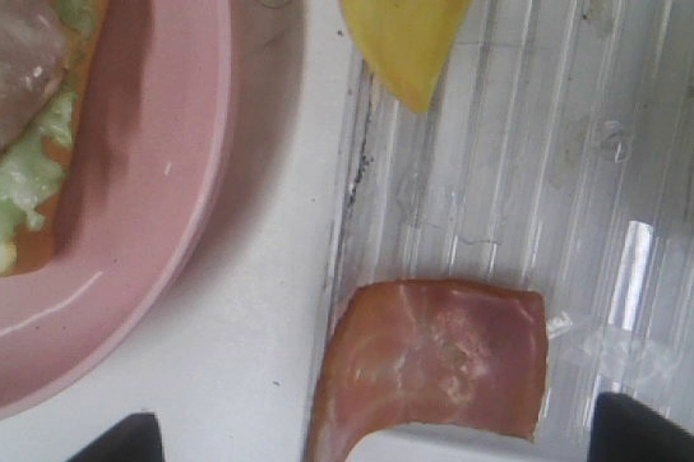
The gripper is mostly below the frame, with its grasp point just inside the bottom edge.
Q1. The sandwich at (24, 50): how do the jaws need to move on all three axes to get there?
A1. Left by 8 cm / up by 7 cm / forward by 7 cm.

